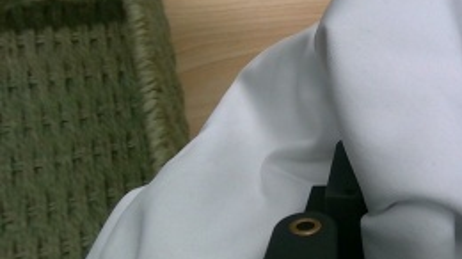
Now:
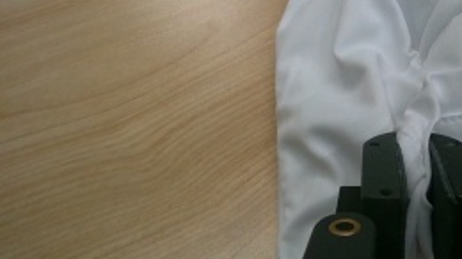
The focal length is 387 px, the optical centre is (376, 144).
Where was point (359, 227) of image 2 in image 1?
on the gripper
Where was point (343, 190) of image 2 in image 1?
on the gripper
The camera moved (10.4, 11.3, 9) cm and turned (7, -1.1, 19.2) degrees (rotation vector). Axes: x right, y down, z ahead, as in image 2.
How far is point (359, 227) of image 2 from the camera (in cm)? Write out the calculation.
Match in image 1: it moves with the camera, so can't triangulate
Depth ≈ 7.0 cm
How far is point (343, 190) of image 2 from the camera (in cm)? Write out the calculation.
Match in image 1: it moves with the camera, so can't triangulate
Depth ≈ 8.6 cm
